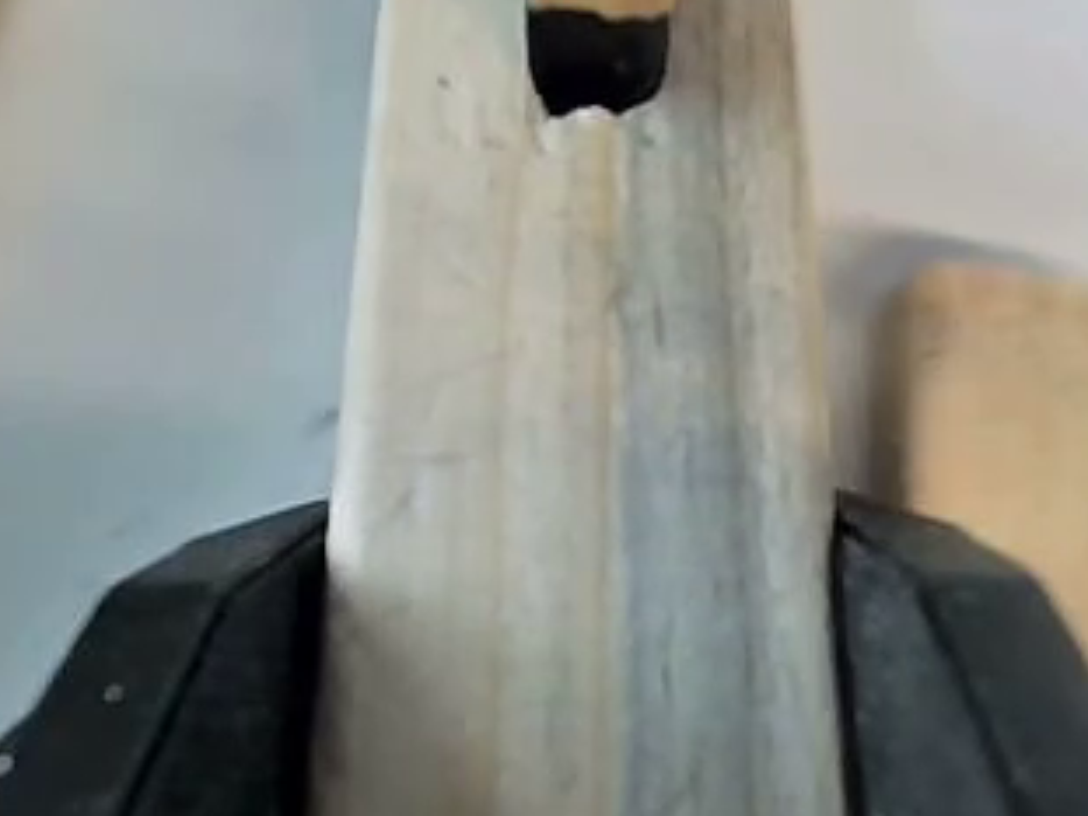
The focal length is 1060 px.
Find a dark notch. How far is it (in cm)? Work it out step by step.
Location: (589, 61)
Edges: (530, 61), (666, 61)
Apparent span = 666 - 530 = 136 px
True span: about 1.2 cm
Depth = focal length * true span / apparent span = 1060 * 1.2 / 136 = 9.4 cm
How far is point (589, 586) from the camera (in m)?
0.083
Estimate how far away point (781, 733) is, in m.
0.080
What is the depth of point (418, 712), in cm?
7.9
